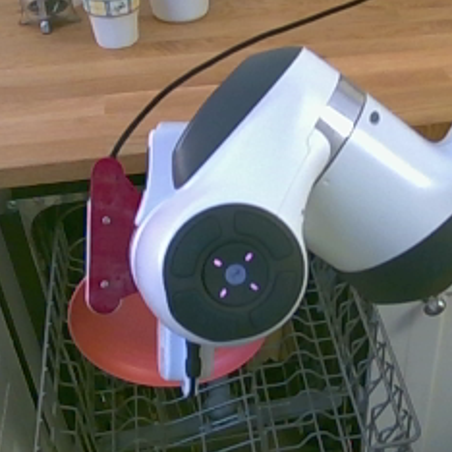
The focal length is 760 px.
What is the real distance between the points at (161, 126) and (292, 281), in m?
0.217
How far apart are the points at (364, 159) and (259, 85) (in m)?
0.070
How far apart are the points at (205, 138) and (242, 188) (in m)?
0.055
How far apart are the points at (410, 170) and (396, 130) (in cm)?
2.7
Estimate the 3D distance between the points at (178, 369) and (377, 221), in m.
0.200
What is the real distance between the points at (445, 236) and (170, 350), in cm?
21.8
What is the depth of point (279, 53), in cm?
42.8
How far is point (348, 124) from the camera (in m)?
0.421
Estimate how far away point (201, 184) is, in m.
0.394
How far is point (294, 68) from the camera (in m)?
0.418
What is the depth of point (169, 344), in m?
0.537
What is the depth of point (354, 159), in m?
0.421
